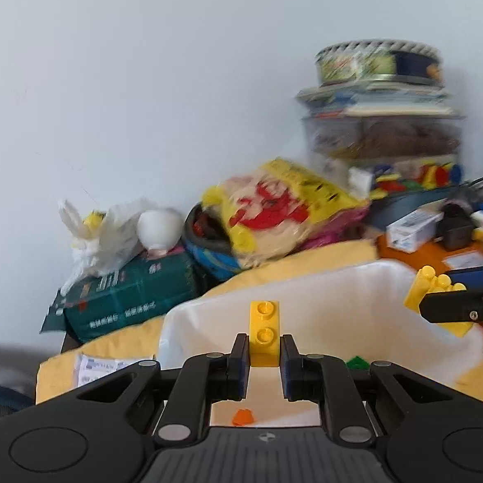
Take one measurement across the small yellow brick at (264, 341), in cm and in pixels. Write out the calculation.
Actual size ~ 2.9 cm
Endpoints: (264, 301), (264, 367)
Apparent size = 367 - 301 = 66 px
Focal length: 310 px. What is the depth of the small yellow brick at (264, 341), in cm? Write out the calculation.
Distance from the camera = focal length * actual size / apparent size = 310 * 2.9 / 66 = 13.6 cm
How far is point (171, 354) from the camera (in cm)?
26.2
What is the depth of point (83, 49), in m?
0.420
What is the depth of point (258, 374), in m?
0.373
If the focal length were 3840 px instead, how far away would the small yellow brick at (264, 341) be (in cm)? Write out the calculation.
Distance from the camera = focal length * actual size / apparent size = 3840 * 2.9 / 66 = 168.7 cm
